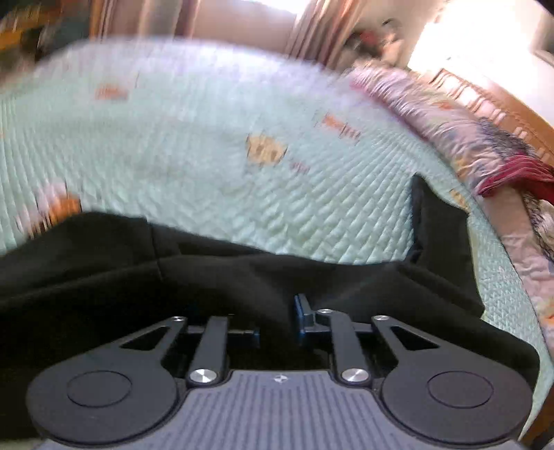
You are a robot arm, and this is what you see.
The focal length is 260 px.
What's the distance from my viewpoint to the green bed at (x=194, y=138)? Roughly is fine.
~15 in.

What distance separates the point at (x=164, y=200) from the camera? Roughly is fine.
~11 in.

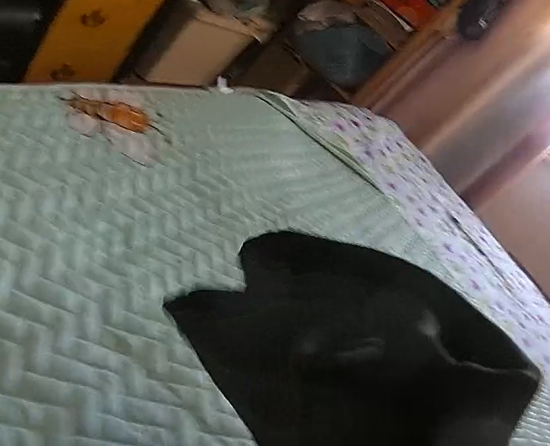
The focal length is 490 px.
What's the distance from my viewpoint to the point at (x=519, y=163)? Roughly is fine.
~84 in.

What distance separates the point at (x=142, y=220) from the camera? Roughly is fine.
~14 in.

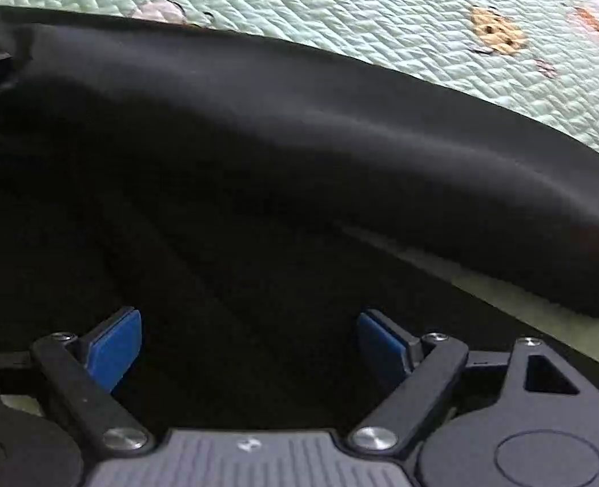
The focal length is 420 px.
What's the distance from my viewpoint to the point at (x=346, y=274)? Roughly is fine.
~7 in.

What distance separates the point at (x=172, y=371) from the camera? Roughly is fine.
~6 in.

